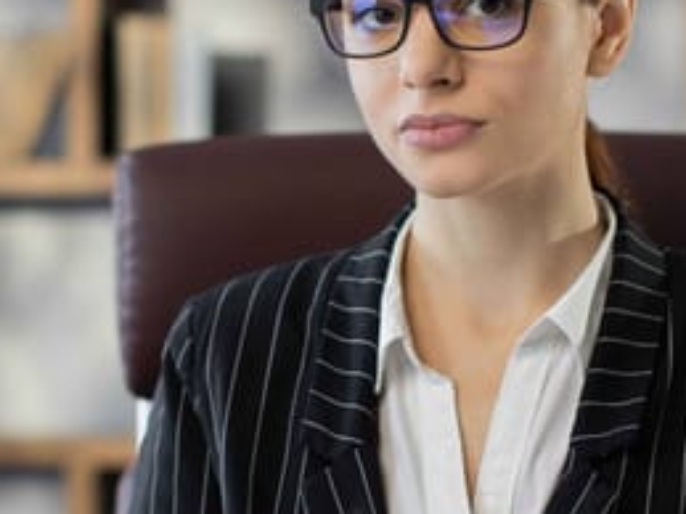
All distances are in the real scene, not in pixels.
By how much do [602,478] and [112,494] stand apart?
2230 mm

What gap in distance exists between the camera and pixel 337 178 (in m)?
1.88

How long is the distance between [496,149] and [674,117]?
2.35 metres

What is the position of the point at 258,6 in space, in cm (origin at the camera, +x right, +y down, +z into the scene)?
(-13, -40, 386)

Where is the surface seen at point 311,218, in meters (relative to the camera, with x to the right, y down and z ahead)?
(-0.02, -0.03, 1.88)

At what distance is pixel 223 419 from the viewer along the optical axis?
5.43 feet

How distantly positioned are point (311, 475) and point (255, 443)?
0.19ft

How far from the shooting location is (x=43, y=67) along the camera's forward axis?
369 cm

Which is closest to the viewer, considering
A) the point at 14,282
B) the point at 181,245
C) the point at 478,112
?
the point at 478,112

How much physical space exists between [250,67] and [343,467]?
2.29m

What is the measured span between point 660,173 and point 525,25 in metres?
0.36

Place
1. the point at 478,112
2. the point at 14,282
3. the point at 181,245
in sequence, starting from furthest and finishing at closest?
the point at 14,282
the point at 181,245
the point at 478,112

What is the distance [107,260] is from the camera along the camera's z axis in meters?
3.89

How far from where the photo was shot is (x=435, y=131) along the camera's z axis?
1.51m

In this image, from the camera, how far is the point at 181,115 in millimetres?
3657

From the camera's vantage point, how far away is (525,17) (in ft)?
4.95

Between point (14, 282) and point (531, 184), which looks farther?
point (14, 282)

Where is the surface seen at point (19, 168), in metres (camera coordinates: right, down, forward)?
(-0.49, -0.13, 3.64)

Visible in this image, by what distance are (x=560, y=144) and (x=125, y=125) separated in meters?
2.16

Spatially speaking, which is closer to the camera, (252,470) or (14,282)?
(252,470)

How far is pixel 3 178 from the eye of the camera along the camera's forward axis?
12.0 feet

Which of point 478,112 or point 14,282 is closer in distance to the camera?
point 478,112

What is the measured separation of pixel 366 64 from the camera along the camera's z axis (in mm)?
1526
